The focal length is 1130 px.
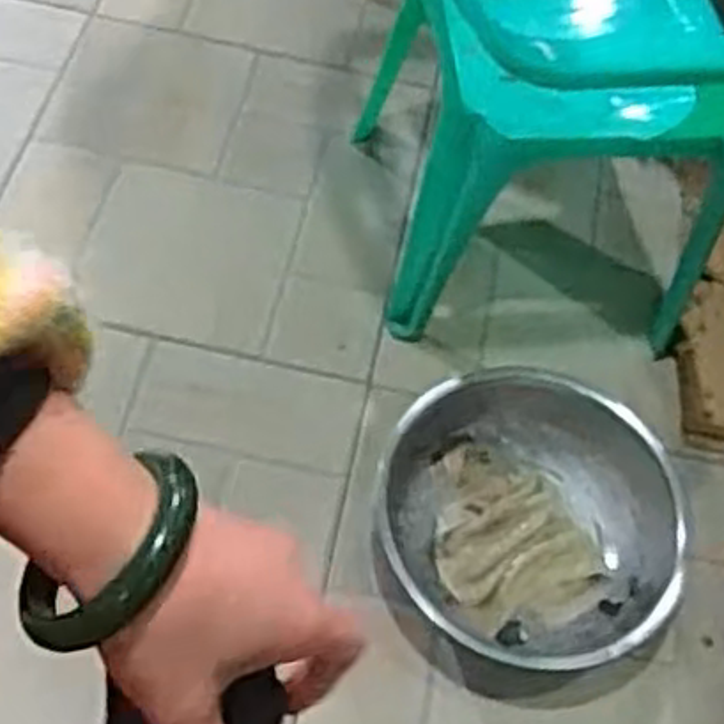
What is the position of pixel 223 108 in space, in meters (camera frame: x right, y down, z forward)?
(-0.230, -0.422, 1.866)

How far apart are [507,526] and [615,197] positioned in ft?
2.02

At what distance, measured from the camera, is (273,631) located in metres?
0.41

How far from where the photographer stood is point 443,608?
1407mm

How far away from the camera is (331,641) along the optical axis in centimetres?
43.7

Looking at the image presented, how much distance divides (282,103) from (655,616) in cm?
102.4

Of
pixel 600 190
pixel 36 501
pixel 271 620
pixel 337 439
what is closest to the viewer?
pixel 36 501

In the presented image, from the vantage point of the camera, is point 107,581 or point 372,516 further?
point 372,516

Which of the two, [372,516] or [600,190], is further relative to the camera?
[600,190]

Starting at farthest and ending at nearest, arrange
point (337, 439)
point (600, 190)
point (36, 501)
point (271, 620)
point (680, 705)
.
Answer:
1. point (600, 190)
2. point (337, 439)
3. point (680, 705)
4. point (271, 620)
5. point (36, 501)

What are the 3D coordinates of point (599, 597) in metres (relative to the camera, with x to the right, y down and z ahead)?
(0.294, 0.290, 1.431)

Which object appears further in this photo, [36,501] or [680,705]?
[680,705]

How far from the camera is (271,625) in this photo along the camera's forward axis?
1.359 feet

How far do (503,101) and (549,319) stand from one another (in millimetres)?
452

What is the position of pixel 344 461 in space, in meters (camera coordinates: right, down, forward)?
(-0.023, 0.130, 1.518)

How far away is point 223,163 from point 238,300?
273 mm

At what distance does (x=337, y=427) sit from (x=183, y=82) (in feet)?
2.31

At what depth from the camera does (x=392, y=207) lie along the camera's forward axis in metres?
1.80

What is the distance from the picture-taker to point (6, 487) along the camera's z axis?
35.8 centimetres

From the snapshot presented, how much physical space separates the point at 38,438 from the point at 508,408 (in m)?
1.19

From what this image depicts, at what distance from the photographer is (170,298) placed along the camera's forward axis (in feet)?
5.45

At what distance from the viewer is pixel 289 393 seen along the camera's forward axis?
1.59 metres

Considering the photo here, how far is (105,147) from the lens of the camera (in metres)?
1.78
